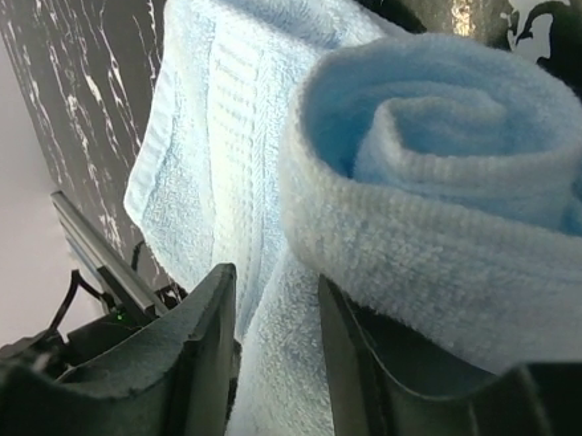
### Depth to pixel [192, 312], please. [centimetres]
10.6 cm

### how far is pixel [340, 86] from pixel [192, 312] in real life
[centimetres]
5.5 cm

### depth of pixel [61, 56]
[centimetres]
39.7 cm

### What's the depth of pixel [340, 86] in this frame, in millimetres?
105 mm

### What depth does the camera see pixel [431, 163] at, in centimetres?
8.9 cm

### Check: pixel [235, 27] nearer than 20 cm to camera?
yes

